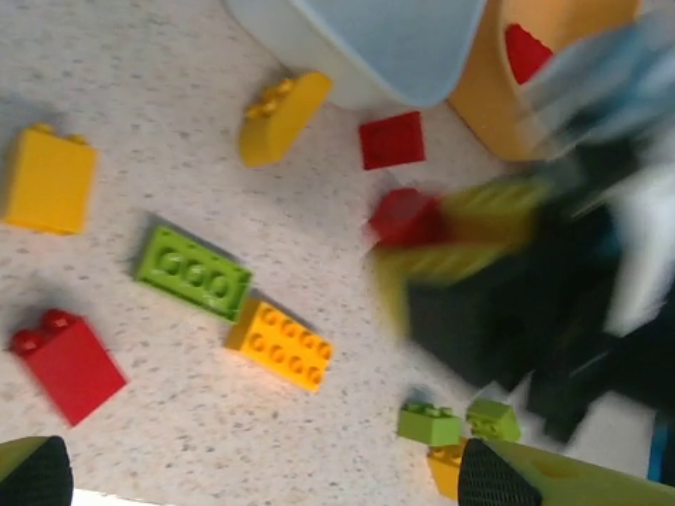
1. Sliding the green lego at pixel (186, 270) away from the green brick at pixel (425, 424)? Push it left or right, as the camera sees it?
left
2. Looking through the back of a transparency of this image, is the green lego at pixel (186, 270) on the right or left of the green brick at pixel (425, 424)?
right
